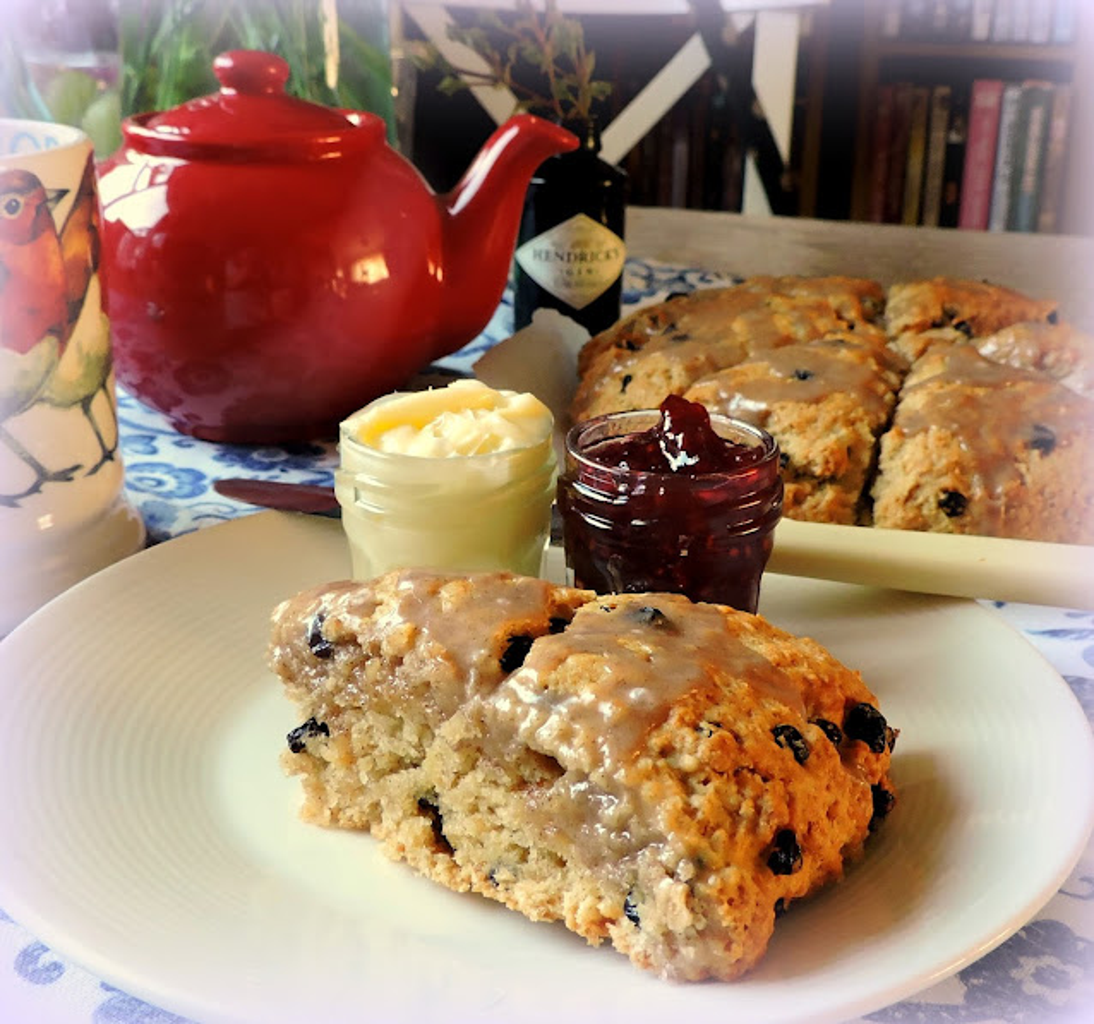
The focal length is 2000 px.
Q1. what is distance of the scone seen at 585,752 to the camera
[mm]
A1. 374

Q2. I'd like the distance from the camera to the red teapot seen at 295,256. [mm]
A2. 557

Q3. Let me check the distance from the butter seen at 448,481 to the scone seen at 585,752. [mm]
A3. 115

Q4. From where this photo was taken, how far away is the glass jar of jam seen at 671,503 (mm)?
A4. 459

Q5. hey which is further back, the dark glass bottle seen at 573,237 or the surface at 307,726
A5. dark glass bottle seen at 573,237

Q6. Tell me if the butter seen at 448,481 is beyond 300 mm from the camera. Return a boolean.
A6. True

Q7. I'd like the distance from the camera to the surface at 54,412. [mm]
A7. 489

